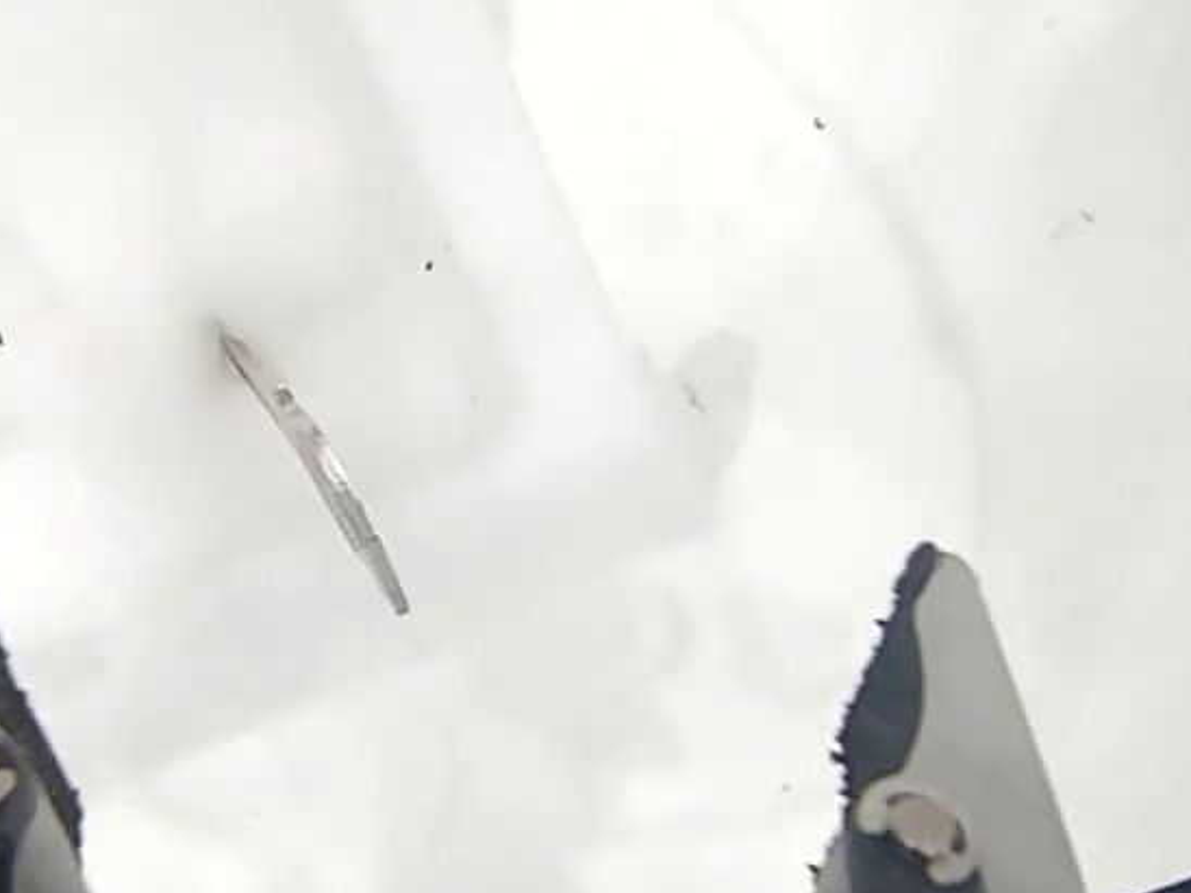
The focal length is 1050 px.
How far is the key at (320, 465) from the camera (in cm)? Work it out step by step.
Physical size ≈ 5.9 cm
Opposite edges: (231, 330), (408, 599)
Size in pixels = √((408 − 231)² + (599 − 330)²) = 322 px
Distance = focal length × physical size / size in pixels = 1050 × 5.9 / 322 = 19.2 cm
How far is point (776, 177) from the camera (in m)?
0.170
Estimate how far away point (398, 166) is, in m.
0.169
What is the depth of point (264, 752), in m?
0.217
